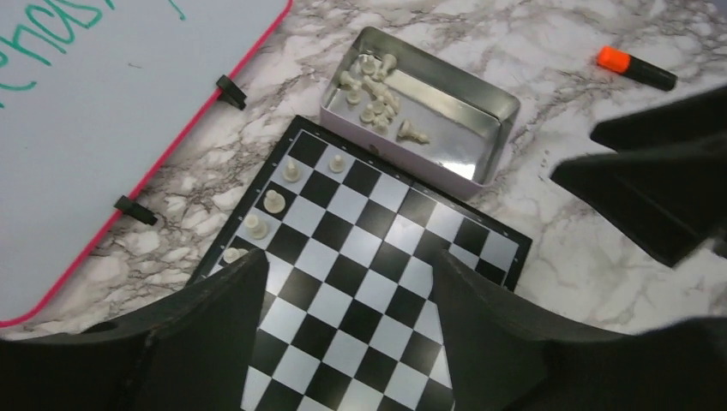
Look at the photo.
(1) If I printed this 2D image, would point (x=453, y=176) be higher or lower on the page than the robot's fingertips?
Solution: higher
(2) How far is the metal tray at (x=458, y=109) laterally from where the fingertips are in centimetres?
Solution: 11.7 centimeters right
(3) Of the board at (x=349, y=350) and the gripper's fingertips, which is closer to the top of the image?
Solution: the gripper's fingertips
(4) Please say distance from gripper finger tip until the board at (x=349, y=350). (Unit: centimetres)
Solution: 22.1 centimeters
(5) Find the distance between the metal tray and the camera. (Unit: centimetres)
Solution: 43.4 centimeters
